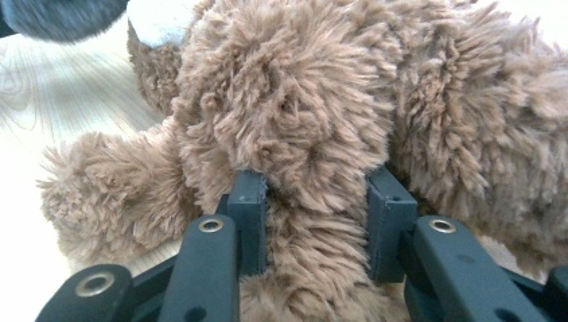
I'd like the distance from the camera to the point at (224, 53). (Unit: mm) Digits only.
86
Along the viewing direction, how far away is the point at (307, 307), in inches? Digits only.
3.0
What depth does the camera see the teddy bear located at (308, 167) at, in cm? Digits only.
8.0
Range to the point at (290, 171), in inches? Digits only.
3.1
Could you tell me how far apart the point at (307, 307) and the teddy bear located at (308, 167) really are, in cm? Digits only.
3.6
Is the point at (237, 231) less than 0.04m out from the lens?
no
